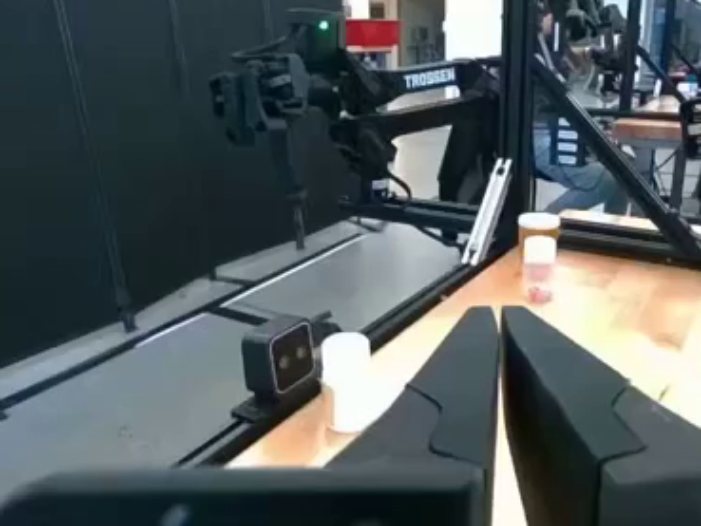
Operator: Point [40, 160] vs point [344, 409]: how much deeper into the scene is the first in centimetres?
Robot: 186
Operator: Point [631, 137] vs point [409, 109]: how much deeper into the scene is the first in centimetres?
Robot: 95
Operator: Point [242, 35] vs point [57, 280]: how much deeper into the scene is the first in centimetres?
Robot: 38
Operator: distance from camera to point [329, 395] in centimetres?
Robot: 43
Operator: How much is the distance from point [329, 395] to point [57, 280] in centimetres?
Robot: 226
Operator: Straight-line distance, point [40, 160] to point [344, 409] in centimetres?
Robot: 218
